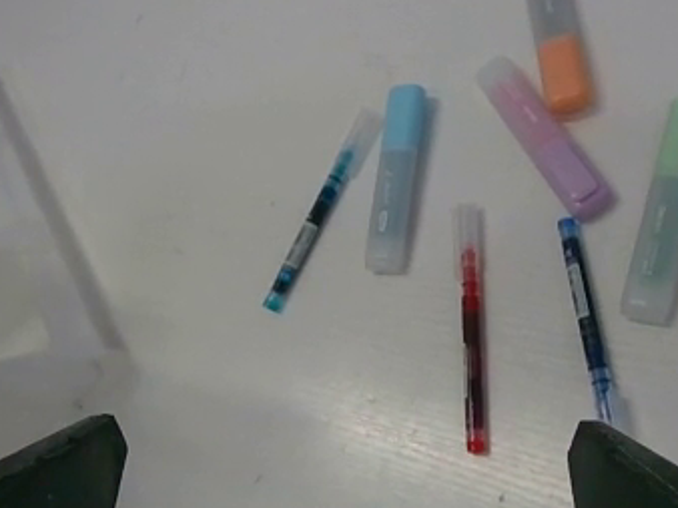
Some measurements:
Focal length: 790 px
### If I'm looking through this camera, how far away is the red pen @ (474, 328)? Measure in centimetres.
41.6 cm

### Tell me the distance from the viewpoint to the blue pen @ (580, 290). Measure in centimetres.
39.2 cm

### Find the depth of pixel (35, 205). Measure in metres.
0.597 m

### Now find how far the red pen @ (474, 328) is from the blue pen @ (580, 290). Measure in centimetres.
5.9 cm

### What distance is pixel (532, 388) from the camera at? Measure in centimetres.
39.3 cm

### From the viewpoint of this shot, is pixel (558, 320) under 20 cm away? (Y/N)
N

